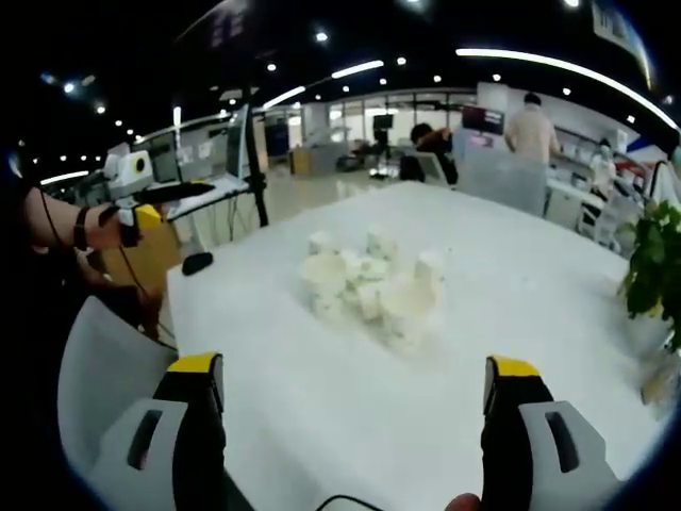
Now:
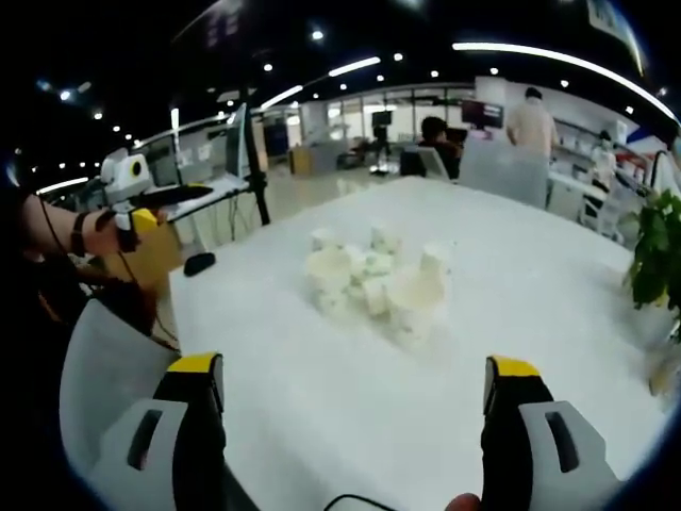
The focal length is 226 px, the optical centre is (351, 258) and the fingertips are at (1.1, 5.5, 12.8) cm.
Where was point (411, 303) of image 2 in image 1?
[403, 310]
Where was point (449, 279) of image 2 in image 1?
[443, 286]
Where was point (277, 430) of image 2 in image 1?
[275, 431]
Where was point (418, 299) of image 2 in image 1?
[411, 305]
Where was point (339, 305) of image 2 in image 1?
[334, 309]
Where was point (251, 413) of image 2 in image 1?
[250, 414]
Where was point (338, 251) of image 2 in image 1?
[335, 256]
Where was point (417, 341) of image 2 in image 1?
[409, 346]
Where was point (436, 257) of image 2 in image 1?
[429, 264]
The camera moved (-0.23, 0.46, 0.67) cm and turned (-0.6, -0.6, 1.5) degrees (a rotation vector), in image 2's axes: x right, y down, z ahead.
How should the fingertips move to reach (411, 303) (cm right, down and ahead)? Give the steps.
In image 1: (403, 310)
Lens distortion: small
Corrected for the turn = (403, 310) rotated by (0.6, 0.6, -1.5) degrees = (407, 306)
Shift in x = 407 - 411 = -4 px, too small to triangulate
Depth by eye: about 24.4 cm
Right of the camera: about 6.6 cm
Down from the camera: about 5.1 cm
Offset = (right, down, depth) - fingertips = (6.6, 5.1, 24.4) - (1.1, 5.5, 12.8) = (5.5, -0.4, 11.6) cm
Between the fingers? no
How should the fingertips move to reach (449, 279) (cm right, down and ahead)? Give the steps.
In image 1: (443, 286)
Lens distortion: small
Corrected for the turn = (443, 286) rotated by (0.6, 0.6, -1.5) degrees = (446, 281)
Shift in x = 446 - 449 = -3 px, too small to triangulate
Depth by eye: about 32.5 cm
Right of the camera: about 15.0 cm
Down from the camera: about 3.2 cm
Offset = (right, down, depth) - fingertips = (15.0, 3.2, 32.5) - (1.1, 5.5, 12.8) = (13.9, -2.3, 19.7) cm
Between the fingers? no
